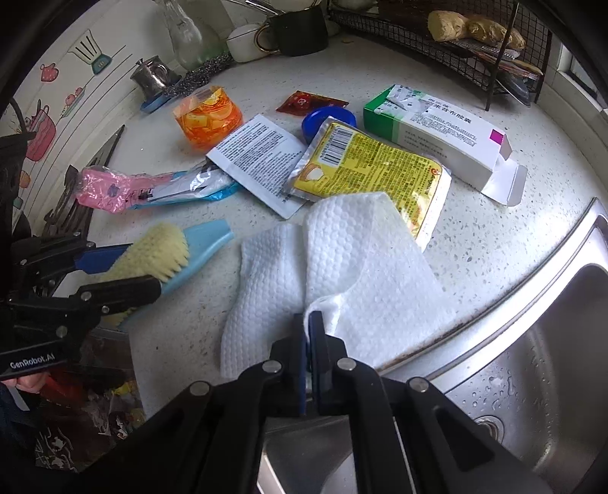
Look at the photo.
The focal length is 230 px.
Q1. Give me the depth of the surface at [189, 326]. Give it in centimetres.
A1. approximately 16 centimetres

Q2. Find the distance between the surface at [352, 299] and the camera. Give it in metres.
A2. approximately 0.13 metres

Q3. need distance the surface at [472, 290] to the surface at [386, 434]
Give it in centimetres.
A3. approximately 11 centimetres

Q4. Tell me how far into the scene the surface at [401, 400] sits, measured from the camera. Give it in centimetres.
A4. approximately 6 centimetres

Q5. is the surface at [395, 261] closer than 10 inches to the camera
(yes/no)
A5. yes

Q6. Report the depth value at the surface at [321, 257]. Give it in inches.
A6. approximately 5 inches

